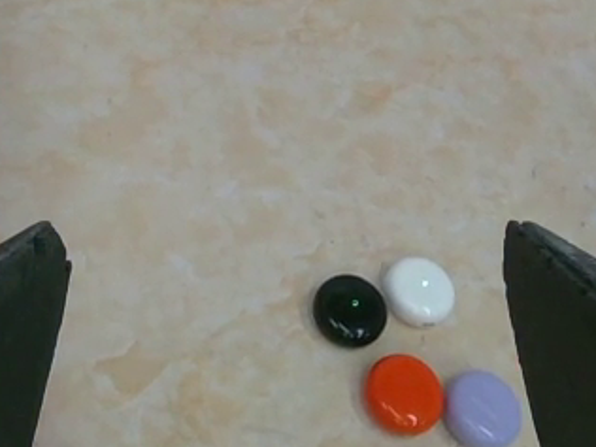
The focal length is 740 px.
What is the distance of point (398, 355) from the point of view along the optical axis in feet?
1.55

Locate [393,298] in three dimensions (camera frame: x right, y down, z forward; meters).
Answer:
(0.063, 0.049, 0.498)

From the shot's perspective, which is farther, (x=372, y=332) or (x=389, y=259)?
(x=389, y=259)

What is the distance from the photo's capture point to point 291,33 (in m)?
0.65

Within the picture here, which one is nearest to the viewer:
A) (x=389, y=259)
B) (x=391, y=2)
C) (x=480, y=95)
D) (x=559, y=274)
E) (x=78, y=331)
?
(x=559, y=274)

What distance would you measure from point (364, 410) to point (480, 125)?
0.29m

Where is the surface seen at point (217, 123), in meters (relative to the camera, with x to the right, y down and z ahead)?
(-0.062, -0.077, 0.563)

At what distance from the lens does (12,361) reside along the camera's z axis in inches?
4.82

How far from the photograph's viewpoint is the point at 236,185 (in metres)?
0.54

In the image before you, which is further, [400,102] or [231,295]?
[400,102]

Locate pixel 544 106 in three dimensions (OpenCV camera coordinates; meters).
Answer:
(0.229, -0.109, 0.681)

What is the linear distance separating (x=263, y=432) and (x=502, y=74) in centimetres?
42.1

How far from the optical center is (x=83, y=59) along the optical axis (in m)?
0.56

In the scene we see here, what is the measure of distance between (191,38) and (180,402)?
12.19 inches

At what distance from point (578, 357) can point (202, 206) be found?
1.376 ft

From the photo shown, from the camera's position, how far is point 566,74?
2.355ft

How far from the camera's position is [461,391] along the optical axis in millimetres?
469

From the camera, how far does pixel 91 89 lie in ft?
1.80

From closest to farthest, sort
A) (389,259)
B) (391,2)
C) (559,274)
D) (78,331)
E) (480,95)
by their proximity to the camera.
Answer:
(559,274), (78,331), (389,259), (480,95), (391,2)

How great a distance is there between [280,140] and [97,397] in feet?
0.78

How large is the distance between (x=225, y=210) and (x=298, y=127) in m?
0.10

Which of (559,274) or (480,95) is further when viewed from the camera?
(480,95)

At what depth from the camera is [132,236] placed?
1.603 feet
